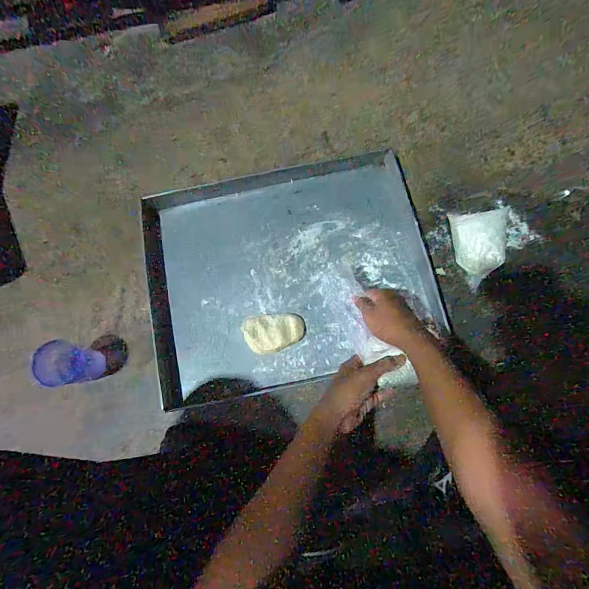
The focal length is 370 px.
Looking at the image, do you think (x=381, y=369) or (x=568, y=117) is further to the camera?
(x=568, y=117)

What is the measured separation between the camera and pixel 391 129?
0.77 m

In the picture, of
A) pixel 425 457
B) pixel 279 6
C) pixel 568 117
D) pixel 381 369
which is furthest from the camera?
pixel 279 6

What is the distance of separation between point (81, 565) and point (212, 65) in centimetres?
85.0

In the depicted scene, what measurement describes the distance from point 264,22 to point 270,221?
419 millimetres

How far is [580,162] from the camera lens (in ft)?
2.15

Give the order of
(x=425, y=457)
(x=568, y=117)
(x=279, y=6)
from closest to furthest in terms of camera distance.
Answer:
(x=425, y=457) < (x=568, y=117) < (x=279, y=6)

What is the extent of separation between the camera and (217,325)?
0.68m

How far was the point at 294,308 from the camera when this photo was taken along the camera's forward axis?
68.5 centimetres

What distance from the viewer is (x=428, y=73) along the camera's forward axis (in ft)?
2.45

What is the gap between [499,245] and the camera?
2.109 ft

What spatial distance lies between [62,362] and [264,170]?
51.8cm

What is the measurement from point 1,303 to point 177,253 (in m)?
0.36

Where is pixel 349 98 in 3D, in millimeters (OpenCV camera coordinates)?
(116, -412, 781)

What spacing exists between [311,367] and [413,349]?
0.782ft

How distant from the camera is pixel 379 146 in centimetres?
76.9

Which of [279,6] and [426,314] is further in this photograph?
[279,6]

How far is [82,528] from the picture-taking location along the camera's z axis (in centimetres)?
32.5

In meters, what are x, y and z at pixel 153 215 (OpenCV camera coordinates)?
(-0.271, -0.153, 0.714)

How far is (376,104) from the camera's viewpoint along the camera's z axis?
2.543ft

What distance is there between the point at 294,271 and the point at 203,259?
175 mm

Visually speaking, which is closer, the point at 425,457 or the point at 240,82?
the point at 425,457

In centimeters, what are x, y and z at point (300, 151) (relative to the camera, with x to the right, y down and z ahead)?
(1.3, -30.1, 77.8)
